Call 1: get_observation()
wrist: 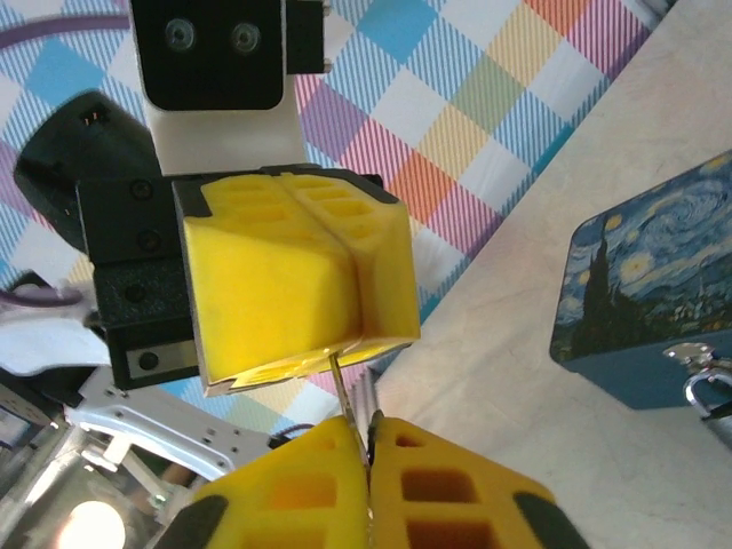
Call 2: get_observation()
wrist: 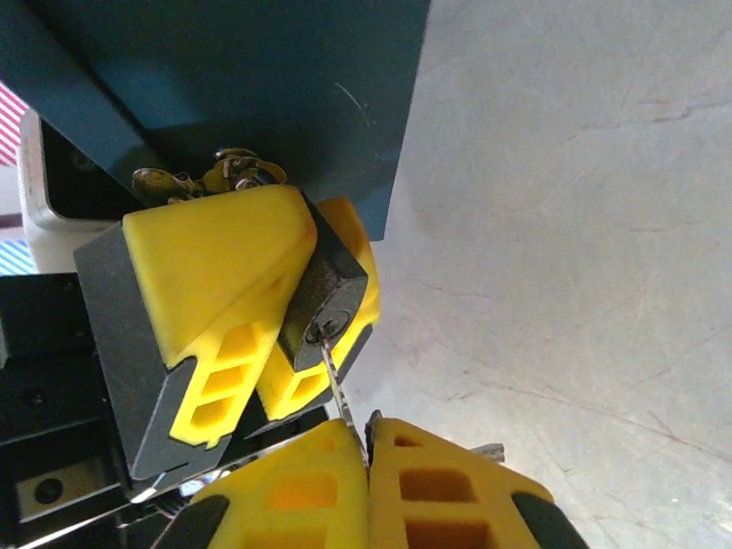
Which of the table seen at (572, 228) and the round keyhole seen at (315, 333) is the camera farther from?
The table.

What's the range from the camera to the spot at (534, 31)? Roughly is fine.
Around 6 inches.

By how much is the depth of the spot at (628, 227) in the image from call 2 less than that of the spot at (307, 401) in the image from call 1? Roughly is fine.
28 inches.

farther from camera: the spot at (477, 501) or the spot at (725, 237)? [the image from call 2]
The spot at (725, 237).

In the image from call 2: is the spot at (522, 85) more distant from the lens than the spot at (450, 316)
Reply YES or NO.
NO.

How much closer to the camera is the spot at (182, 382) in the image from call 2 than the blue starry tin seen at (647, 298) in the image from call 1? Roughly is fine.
7 inches.

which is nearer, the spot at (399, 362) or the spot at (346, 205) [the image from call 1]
The spot at (346, 205).

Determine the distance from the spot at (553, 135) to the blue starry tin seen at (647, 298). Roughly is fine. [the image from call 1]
Around 21 inches.

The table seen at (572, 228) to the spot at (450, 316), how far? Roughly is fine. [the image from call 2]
Around 3 inches.

